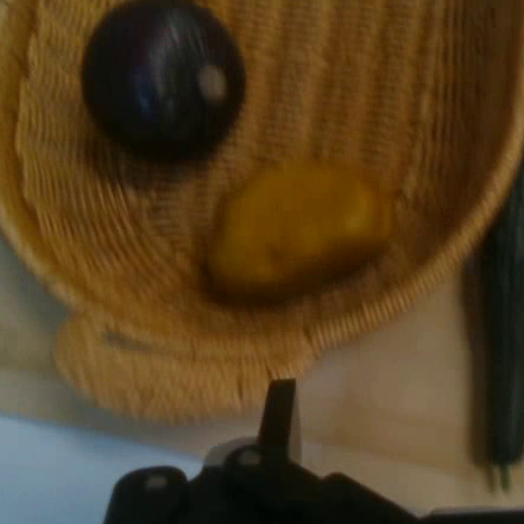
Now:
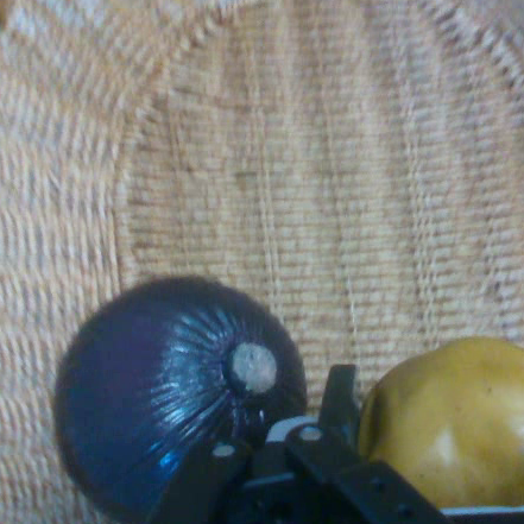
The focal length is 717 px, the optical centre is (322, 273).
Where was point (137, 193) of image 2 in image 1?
out of view
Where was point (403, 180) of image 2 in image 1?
out of view
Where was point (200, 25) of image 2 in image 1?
out of view
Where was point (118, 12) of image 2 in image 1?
out of view
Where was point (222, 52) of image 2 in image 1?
out of view
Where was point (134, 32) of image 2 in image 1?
out of view
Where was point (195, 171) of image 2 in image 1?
out of view
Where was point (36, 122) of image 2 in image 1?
out of view
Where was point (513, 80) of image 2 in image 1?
out of view
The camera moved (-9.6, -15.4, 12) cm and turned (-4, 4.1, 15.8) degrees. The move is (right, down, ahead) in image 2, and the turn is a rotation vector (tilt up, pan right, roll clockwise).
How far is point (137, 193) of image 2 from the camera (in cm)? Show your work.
In image 1: out of view, so can't triangulate
Depth by eye ≈ 28.6 cm
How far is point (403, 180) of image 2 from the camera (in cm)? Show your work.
In image 1: out of view, so can't triangulate
Depth by eye ≈ 28.1 cm
